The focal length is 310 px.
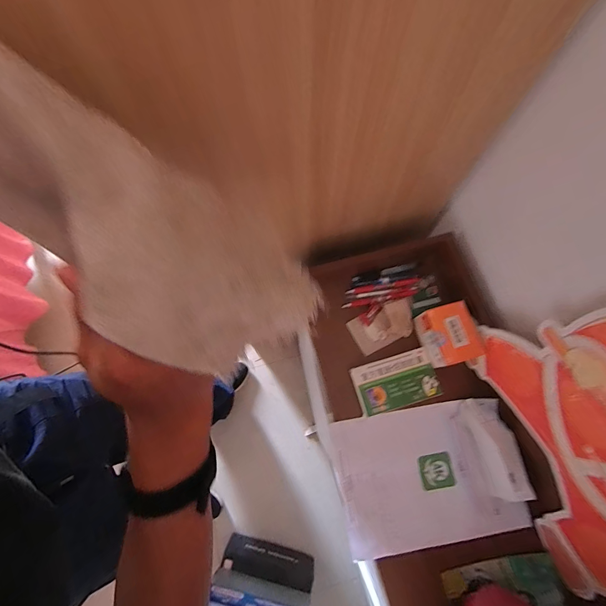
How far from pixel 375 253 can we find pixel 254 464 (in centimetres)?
96.0

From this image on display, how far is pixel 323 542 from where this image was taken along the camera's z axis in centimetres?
105.9

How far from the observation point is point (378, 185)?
1.519 ft

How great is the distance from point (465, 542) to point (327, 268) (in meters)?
0.496

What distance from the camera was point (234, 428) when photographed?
3.934 ft

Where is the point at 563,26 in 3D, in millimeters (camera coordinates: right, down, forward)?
(246, -261, 294)

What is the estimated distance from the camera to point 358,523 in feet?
1.621

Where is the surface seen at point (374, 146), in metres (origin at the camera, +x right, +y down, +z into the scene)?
(0.090, -0.198, 0.394)

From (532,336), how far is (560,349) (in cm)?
4.1

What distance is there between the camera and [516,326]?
0.455 metres

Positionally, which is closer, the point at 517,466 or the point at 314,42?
the point at 314,42

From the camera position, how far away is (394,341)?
57.4cm

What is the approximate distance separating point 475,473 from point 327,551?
80.8cm

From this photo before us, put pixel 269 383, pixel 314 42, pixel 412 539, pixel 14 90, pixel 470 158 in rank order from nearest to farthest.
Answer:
pixel 14 90 → pixel 314 42 → pixel 470 158 → pixel 412 539 → pixel 269 383

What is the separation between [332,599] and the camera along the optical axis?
1.062m

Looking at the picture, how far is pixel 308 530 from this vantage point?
1.071m

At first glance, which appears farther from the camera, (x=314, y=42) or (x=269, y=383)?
(x=269, y=383)

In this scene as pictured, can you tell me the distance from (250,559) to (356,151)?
3.913 feet

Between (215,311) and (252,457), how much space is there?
3.803 feet

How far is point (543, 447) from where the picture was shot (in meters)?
0.449

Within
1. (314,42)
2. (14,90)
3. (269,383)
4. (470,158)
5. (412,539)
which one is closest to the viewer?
(14,90)

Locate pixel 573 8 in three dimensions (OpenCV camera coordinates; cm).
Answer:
(24.4, -26.6, 28.1)

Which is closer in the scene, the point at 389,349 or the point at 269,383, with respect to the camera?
the point at 389,349
